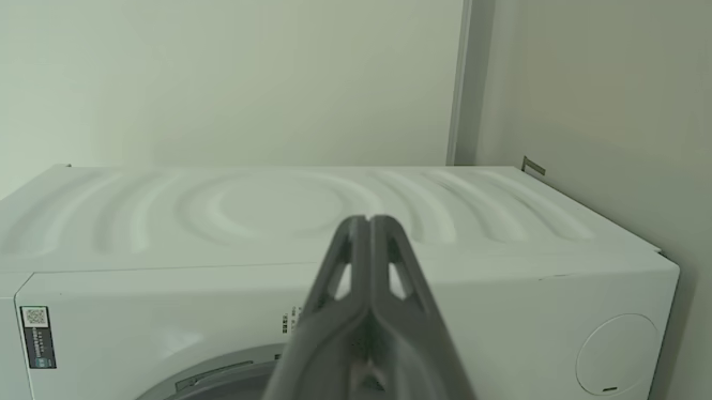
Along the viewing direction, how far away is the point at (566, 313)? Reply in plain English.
I'd say 563 millimeters.
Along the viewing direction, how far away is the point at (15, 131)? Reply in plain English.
I'd say 1037 millimeters.
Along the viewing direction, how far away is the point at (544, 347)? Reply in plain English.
I'd say 566 millimeters.
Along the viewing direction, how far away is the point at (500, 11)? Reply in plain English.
I'd say 1141 millimeters.
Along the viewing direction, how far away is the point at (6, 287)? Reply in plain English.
I'd say 519 millimeters.
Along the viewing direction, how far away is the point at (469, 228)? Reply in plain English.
I'd say 667 millimeters.
